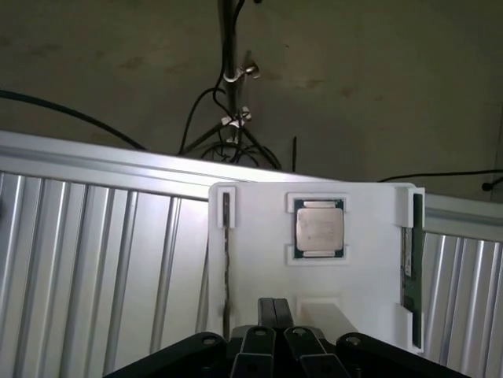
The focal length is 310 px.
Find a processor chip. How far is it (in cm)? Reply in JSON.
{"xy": [318, 218], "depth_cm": 27.4}
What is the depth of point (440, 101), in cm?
121.0
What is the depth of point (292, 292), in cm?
28.4
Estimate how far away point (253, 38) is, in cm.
116.7
